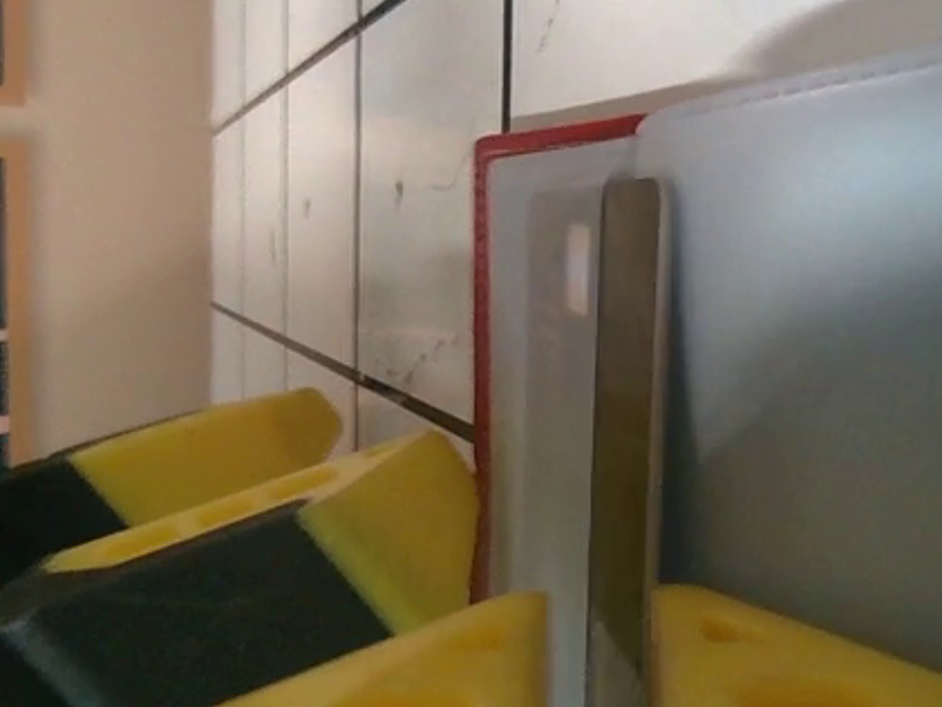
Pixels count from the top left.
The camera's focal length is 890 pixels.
The fingertips will meet the small red folding card holder at (896, 390) after a gripper-frame move of 2.7cm to the right, 2.9cm up and 0.2cm forward.
The alignment correction needed for the thin black rectangular card at (627, 415) in the end effector's frame is 0.4cm to the right and 1.0cm up.
Along the tool axis, the thin black rectangular card at (627, 415) sits beyond the tool tip by 2.7cm.
